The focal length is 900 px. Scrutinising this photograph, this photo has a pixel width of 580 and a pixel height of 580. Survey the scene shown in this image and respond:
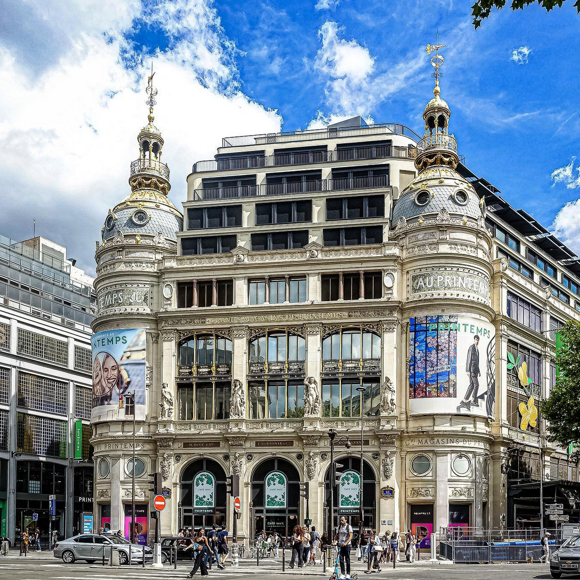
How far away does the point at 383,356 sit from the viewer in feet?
239

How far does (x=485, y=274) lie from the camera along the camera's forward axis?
75.0 m

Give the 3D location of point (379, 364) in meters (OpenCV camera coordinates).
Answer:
(7.22, 6.05, 73.24)

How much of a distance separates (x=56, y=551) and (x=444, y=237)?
38.6 m

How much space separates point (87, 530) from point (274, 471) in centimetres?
1576

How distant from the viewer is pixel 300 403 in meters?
74.5

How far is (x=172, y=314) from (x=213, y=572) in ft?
115

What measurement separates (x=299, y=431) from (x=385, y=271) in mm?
14789

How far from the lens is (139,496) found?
75505mm

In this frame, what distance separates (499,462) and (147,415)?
29705 mm

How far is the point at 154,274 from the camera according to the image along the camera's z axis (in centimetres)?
7991

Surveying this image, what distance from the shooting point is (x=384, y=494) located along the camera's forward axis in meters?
70.0

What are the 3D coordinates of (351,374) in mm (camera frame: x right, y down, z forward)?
(5001, 6907, 73623)

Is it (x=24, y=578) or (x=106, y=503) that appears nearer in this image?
(x=24, y=578)

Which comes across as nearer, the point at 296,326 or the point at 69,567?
the point at 69,567

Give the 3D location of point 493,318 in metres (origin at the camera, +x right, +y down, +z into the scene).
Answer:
(17.48, 2.44, 77.64)

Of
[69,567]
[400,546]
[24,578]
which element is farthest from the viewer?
[400,546]

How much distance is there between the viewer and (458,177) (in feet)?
256

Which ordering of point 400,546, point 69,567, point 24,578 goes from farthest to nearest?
point 400,546
point 69,567
point 24,578

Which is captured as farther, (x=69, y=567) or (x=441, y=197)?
(x=441, y=197)

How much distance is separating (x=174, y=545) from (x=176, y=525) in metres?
20.7

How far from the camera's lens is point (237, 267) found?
255 ft

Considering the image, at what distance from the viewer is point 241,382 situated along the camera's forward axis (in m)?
75.3
